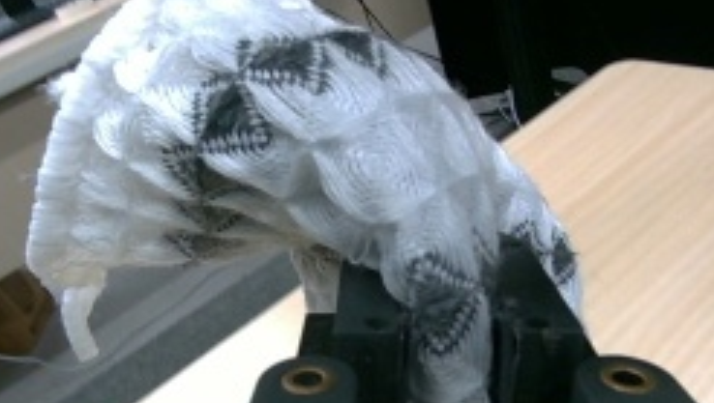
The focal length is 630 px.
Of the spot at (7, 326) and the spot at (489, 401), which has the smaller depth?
the spot at (489, 401)
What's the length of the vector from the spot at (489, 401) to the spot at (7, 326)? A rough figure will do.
194cm
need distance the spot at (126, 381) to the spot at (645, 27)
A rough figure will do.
142cm
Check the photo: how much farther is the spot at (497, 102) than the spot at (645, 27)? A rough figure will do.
41cm
